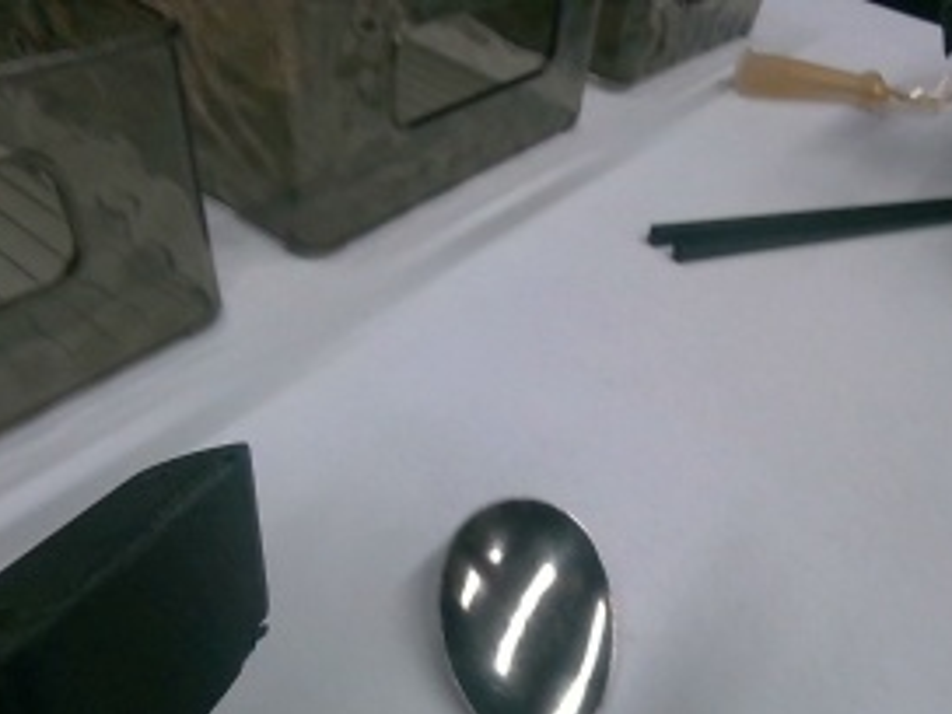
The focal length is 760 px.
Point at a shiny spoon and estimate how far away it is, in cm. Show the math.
Pixel: (523, 596)
Edges: (453, 670), (607, 670)
Apparent size = 607 - 453 = 154 px
Physical size ≈ 3.1 cm
Distance = focal length * physical size / apparent size = 760 * 3.1 / 154 = 15.3 cm
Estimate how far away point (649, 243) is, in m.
0.27
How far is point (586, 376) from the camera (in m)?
0.21
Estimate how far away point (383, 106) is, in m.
0.22
